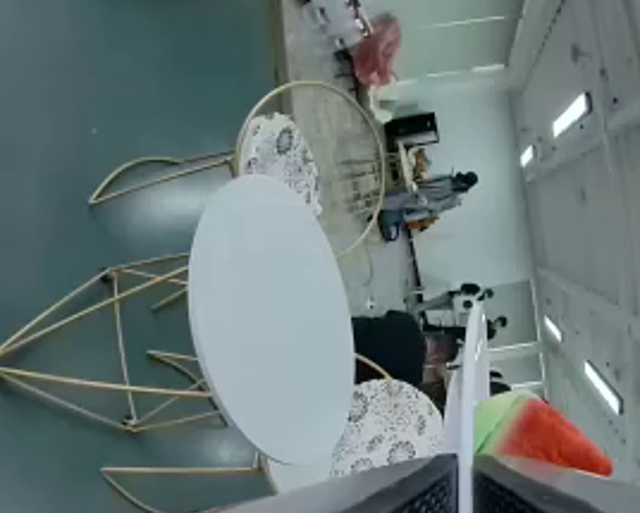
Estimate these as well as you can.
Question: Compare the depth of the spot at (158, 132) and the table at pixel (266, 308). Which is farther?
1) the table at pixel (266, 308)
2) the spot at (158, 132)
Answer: 2

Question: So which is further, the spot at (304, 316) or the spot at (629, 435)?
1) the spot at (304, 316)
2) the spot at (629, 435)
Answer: 2

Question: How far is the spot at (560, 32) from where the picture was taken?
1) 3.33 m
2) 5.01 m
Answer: 1

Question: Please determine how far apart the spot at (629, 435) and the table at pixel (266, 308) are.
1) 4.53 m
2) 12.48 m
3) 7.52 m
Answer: 1

